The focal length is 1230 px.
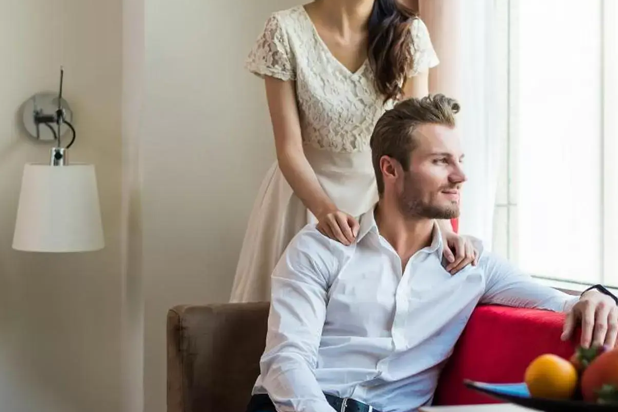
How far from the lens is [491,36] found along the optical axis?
2955 mm

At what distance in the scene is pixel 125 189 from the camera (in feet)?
11.9

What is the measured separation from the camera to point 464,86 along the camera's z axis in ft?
9.64

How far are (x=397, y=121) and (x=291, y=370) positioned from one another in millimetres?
559

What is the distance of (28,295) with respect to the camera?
11.8ft

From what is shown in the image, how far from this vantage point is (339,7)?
297 cm

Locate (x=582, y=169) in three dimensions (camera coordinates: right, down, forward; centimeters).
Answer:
(67, -9, 306)

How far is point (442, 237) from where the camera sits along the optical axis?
260 cm

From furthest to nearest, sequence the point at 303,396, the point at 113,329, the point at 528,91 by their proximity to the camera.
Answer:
the point at 113,329, the point at 528,91, the point at 303,396

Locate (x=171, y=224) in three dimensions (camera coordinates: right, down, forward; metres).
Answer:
(-0.39, 0.05, 3.48)

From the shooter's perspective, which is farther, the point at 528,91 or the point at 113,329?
the point at 113,329

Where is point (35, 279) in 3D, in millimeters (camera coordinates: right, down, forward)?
(-809, 217, 3601)

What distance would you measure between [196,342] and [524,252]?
93 centimetres

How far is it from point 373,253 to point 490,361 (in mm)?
338

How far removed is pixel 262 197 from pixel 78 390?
0.97 meters

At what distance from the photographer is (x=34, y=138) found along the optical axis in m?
3.57

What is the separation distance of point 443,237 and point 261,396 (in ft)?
1.67

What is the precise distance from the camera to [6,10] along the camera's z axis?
140 inches

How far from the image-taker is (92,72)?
363cm

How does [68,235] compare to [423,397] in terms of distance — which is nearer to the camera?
[423,397]

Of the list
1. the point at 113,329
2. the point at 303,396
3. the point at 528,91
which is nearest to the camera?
the point at 303,396

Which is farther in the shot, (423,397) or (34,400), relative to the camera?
(34,400)

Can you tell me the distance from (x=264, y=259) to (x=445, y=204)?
0.71 meters
